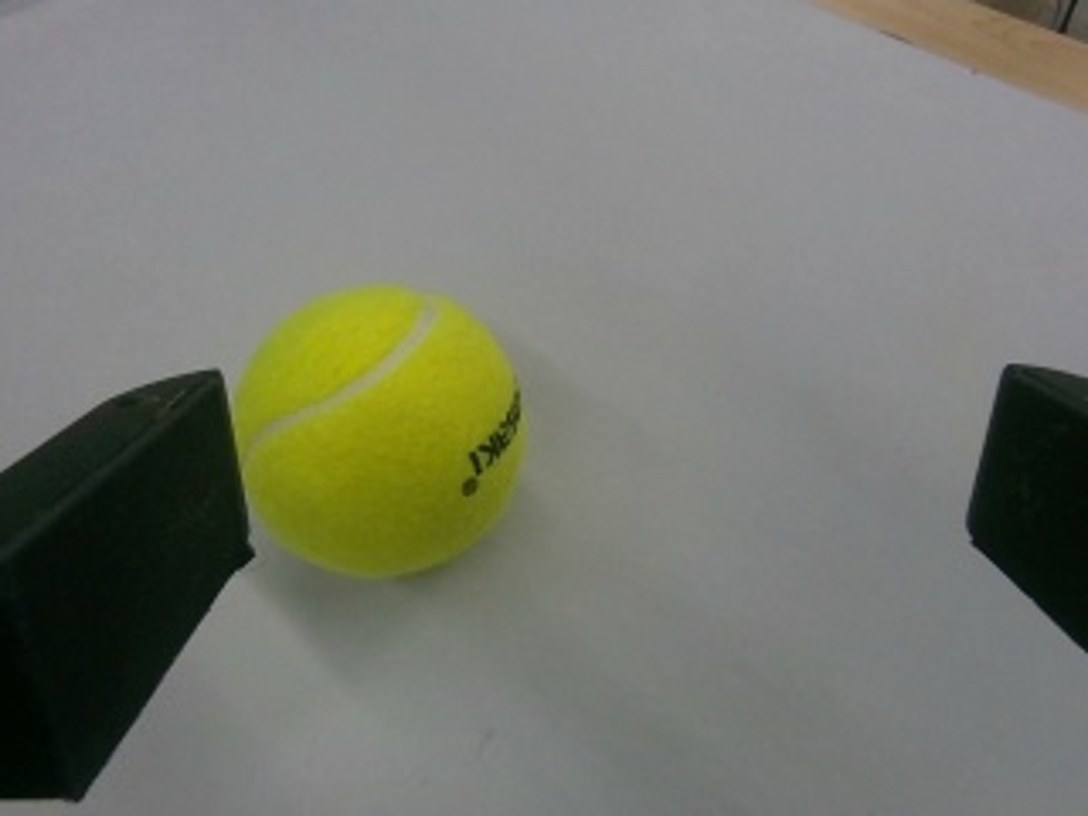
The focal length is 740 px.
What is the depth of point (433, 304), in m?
0.162
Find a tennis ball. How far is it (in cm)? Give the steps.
Position in the image: (382, 430)
Opposite edges: (380, 287), (380, 576)
Apparent span = 576 - 287 = 289 px
Physical span ≈ 6.2 cm
Distance = focal length * physical span / apparent span = 740 * 6.2 / 289 = 15.9 cm
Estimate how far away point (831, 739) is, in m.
0.165
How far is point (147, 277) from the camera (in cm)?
24.6
